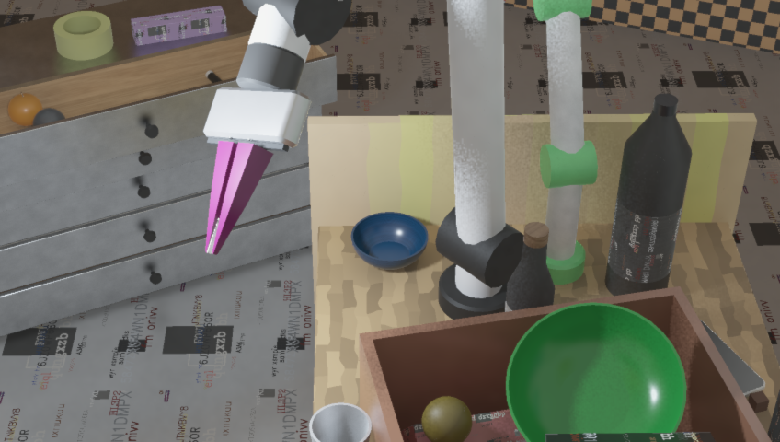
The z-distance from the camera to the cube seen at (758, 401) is 5.5 ft.
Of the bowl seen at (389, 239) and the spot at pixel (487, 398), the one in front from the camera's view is the spot at pixel (487, 398).
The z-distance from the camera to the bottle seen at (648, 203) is 5.7 ft.
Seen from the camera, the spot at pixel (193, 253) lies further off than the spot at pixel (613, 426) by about 5.0 ft.
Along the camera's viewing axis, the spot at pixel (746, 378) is 5.7 ft out.
